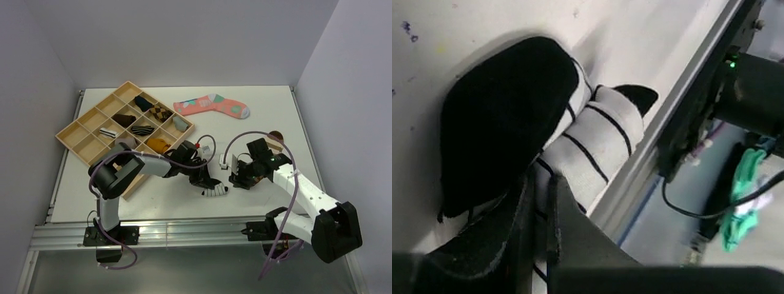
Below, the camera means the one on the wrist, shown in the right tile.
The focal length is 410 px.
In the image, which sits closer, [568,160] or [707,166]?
[568,160]

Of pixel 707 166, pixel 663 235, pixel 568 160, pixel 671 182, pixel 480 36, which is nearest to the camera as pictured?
pixel 480 36

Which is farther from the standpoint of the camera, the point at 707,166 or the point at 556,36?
the point at 707,166

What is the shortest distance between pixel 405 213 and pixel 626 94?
0.093m

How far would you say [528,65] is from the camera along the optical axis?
13.2cm

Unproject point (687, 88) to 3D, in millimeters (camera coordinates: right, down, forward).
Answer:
(79, -47, 332)

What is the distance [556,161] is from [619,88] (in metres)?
0.044

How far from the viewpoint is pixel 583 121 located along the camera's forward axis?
15.3 cm

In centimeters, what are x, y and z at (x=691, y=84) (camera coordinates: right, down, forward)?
(8.3, -5.0, 33.7)

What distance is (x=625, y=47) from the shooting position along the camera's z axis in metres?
0.209

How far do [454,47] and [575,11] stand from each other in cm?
6.0

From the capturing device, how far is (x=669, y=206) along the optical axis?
1.493 ft

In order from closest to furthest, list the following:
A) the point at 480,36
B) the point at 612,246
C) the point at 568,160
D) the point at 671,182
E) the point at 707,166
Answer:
the point at 612,246 → the point at 480,36 → the point at 568,160 → the point at 671,182 → the point at 707,166

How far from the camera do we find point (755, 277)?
0.035 meters

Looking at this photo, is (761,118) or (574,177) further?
(761,118)

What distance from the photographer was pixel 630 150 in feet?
0.537

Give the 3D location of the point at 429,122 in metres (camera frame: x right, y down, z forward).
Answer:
(-0.045, -0.007, 0.115)

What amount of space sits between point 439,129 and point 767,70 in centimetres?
30.1

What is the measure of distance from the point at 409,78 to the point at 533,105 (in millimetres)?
39

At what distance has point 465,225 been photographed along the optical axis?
5.56 inches

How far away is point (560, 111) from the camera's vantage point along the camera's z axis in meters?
0.138

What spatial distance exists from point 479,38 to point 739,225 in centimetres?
72.7

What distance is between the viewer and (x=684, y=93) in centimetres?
33.0
